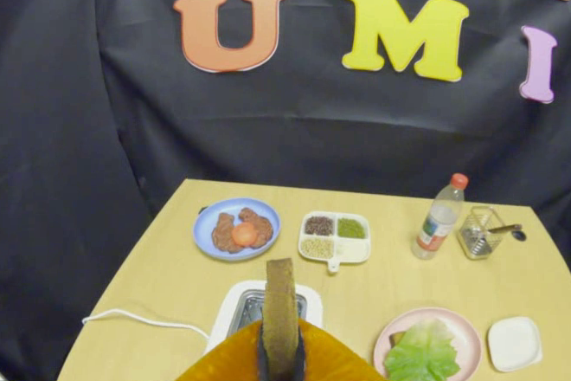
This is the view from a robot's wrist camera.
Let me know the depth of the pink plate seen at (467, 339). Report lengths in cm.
36.9 centimeters
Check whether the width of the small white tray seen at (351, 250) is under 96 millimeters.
no
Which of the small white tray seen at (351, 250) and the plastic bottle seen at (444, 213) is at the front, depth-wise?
the plastic bottle
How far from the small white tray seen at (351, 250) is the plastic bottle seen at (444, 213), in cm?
21.8 centimeters
